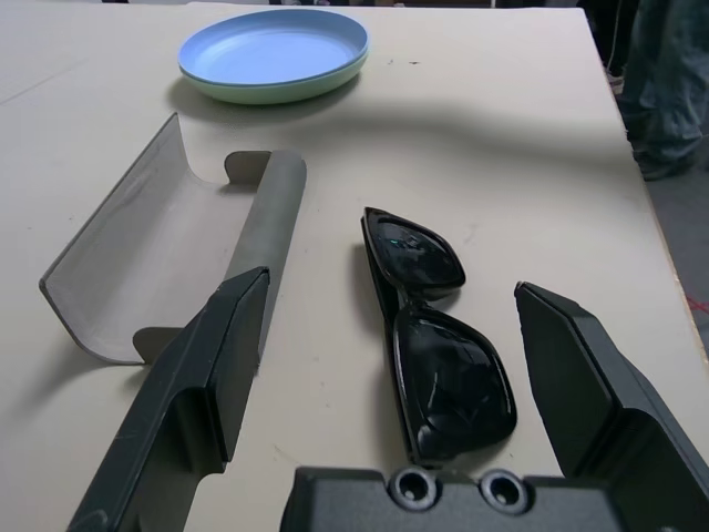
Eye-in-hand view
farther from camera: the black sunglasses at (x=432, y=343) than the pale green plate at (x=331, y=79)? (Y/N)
N

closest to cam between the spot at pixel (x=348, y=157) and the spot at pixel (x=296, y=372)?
spot at pixel (x=296, y=372)

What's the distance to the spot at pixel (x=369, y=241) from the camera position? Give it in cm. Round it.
24

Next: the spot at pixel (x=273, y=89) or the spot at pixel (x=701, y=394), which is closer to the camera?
spot at pixel (x=701, y=394)

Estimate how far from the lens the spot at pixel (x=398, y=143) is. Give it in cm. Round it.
36

